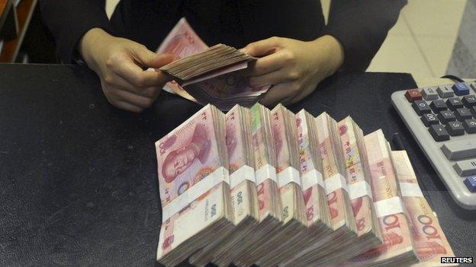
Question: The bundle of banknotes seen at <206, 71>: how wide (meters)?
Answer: 0.079 meters

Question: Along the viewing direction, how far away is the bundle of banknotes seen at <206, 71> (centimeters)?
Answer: 84.7 centimeters

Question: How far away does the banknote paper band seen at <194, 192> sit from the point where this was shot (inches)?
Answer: 30.0 inches

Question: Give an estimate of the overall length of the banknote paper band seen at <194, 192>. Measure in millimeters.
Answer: 83 millimeters

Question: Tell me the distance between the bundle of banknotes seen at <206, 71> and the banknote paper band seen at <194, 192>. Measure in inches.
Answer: 6.2 inches

